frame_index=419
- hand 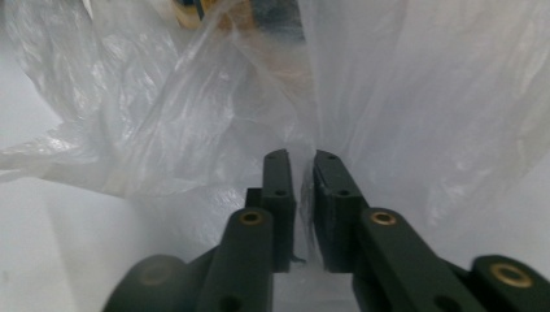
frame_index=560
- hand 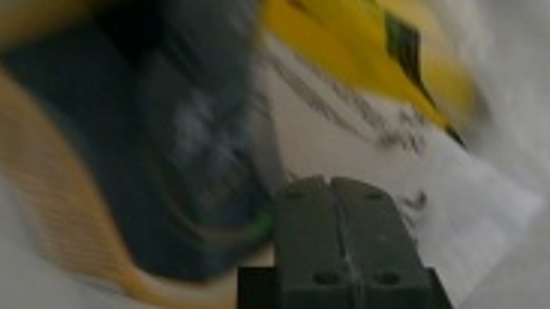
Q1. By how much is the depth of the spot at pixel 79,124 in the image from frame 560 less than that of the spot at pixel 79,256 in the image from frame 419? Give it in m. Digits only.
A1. 0.049

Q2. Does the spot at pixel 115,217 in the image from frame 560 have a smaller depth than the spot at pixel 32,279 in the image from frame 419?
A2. Yes.

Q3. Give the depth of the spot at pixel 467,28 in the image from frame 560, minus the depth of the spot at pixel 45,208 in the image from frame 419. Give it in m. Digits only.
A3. 0.071

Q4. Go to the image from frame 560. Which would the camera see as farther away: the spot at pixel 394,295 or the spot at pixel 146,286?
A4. spot at pixel 146,286

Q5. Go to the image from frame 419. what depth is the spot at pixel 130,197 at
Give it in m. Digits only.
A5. 0.121

